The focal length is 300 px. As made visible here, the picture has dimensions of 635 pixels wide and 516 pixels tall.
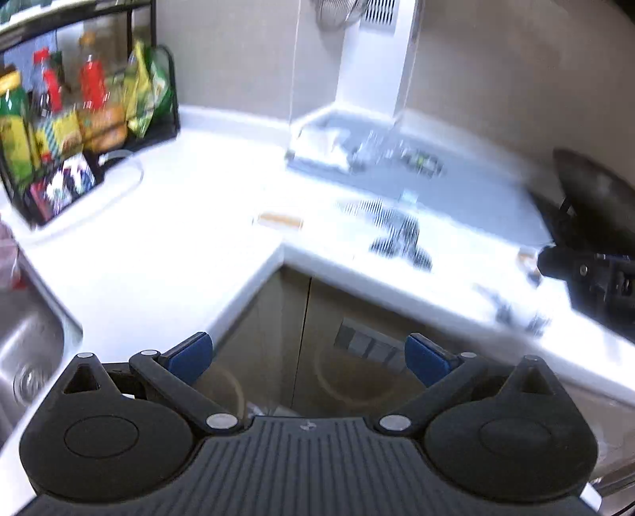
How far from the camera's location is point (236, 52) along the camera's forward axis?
440 millimetres

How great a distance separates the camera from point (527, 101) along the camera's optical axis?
53.9 centimetres

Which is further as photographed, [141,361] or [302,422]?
[141,361]

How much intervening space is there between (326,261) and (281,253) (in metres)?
0.061

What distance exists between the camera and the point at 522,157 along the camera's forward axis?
0.643 meters

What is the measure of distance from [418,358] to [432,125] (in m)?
0.781

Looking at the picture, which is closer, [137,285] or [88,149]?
[137,285]

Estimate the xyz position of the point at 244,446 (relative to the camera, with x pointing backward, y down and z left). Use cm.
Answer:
(-5.1, 3.7, 1.4)

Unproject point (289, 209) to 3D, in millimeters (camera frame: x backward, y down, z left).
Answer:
(-403, -78, 35)

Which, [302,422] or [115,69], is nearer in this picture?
[302,422]

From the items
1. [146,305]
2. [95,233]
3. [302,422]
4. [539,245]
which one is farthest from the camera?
[539,245]

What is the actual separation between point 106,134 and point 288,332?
1.780ft

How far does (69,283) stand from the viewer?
28.9 cm

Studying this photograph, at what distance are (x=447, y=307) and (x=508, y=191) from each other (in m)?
0.443

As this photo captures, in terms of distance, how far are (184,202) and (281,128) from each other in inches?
9.29

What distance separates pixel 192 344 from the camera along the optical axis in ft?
0.384

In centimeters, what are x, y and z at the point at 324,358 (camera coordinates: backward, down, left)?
(-58.0, 18.9, -2.0)

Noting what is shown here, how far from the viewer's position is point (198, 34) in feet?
1.401

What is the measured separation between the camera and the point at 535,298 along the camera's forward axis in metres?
0.341

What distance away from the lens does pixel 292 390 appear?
2.641 feet

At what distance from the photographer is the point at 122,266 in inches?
12.61

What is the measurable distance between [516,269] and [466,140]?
0.481 metres

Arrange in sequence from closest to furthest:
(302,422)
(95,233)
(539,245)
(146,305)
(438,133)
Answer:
(302,422), (146,305), (95,233), (539,245), (438,133)
